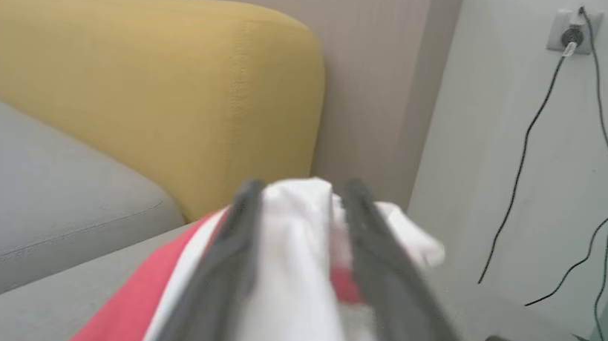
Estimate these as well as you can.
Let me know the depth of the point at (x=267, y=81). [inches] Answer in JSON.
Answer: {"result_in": 25.9}
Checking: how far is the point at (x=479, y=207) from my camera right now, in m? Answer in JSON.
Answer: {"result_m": 1.007}
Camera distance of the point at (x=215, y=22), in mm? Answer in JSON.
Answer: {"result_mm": 638}
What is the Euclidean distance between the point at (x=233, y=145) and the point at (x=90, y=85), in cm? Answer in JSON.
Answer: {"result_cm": 43.3}
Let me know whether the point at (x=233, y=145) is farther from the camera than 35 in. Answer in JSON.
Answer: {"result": false}
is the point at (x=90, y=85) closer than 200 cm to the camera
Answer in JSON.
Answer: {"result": true}
